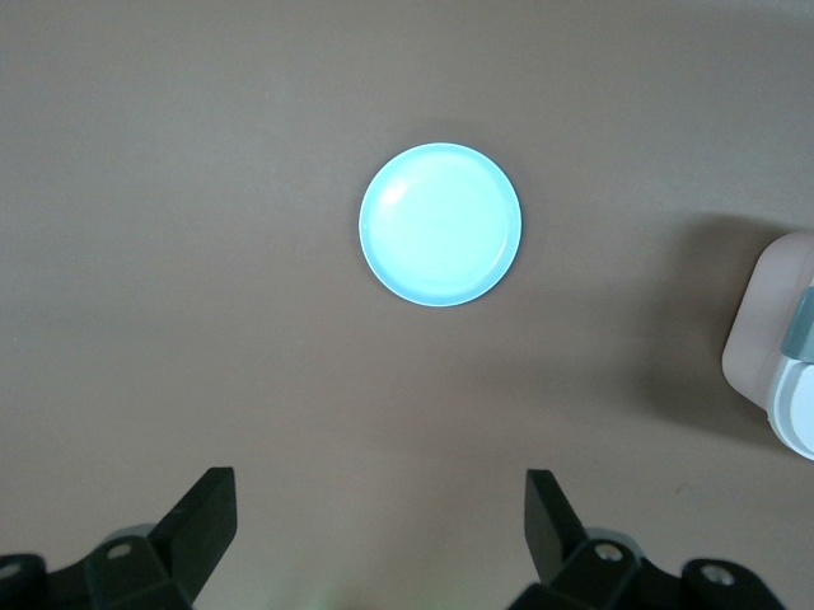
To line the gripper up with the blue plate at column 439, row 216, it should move 4.3 centimetres to the right and 13.5 centimetres up.
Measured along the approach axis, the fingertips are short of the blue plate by 42.4 centimetres.
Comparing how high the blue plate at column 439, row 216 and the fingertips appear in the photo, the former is higher.
